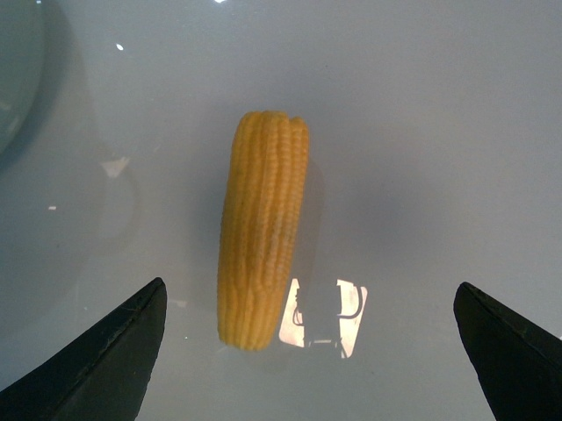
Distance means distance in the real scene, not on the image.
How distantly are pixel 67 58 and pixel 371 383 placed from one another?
343mm

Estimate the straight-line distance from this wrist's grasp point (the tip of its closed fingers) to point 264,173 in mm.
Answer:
121

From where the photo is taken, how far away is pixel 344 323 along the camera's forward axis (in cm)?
25.5

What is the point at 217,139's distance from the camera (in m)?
0.265

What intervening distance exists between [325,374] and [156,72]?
0.263 meters

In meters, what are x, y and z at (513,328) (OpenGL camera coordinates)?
(0.052, -0.026, -0.078)

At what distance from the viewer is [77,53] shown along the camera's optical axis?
0.276m

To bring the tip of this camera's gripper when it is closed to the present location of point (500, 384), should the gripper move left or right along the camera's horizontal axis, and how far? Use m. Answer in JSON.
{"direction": "right", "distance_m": 0.044}

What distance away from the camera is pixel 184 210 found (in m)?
0.267

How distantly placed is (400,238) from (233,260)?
123 mm

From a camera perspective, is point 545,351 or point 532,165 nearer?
point 545,351

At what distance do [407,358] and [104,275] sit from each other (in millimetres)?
236

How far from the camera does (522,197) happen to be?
24.9 cm

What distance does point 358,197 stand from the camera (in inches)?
10.09

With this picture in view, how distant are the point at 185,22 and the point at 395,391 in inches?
12.65

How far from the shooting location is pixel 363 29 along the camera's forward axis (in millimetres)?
262

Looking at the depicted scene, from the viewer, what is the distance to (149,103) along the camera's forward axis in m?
0.271

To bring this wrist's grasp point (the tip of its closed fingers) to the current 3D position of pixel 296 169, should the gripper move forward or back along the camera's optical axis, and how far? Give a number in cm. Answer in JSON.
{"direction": "forward", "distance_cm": 11.7}

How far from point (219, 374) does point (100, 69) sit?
0.833 ft

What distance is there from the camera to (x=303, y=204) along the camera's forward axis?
25.7 cm

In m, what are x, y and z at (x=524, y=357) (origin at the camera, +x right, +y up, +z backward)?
(0.052, -0.031, -0.074)

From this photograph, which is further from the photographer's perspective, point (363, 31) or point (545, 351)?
point (363, 31)

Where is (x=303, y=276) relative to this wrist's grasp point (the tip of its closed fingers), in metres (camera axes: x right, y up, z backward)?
(0.008, -0.023, -0.155)

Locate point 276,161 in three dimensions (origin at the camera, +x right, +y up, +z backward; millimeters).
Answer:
(-3, 32, -212)

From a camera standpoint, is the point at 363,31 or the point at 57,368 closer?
the point at 57,368
